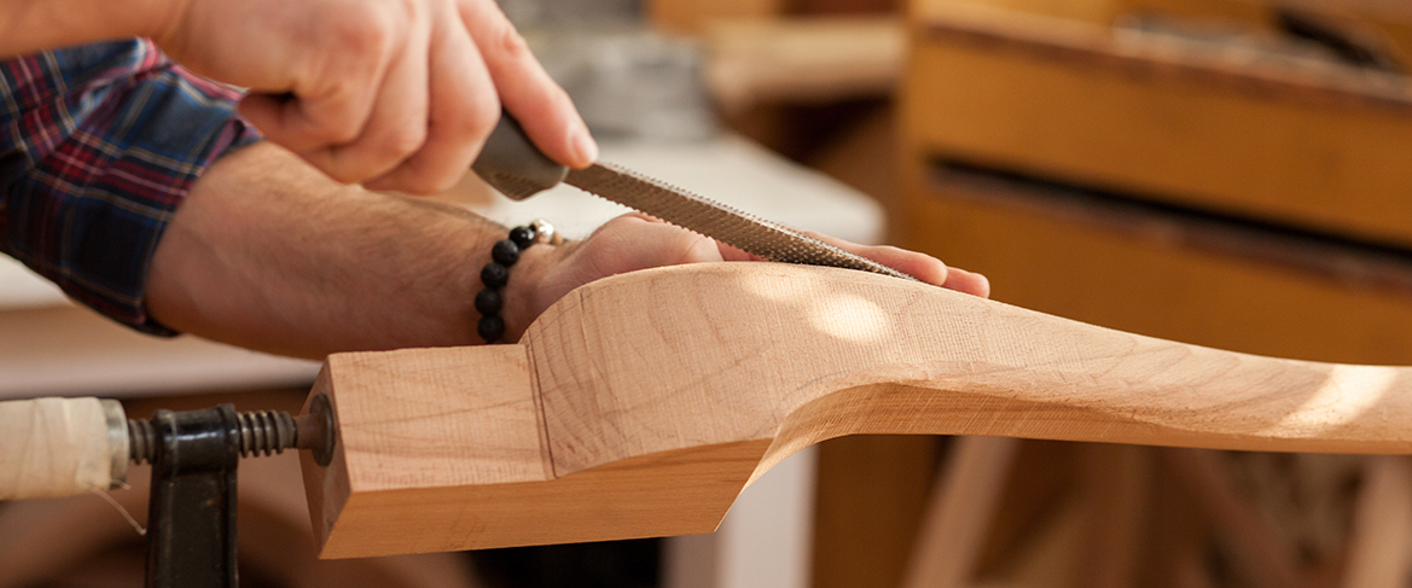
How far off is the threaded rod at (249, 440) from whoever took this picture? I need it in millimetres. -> 728 millimetres
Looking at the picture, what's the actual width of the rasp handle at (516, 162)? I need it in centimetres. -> 3.0 centimetres
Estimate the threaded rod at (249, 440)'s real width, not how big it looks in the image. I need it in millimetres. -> 17 millimetres
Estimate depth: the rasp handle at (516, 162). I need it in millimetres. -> 909 millimetres
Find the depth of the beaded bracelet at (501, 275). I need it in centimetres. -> 90.3 centimetres
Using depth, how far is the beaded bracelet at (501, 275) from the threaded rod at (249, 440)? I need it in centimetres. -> 20.7 centimetres
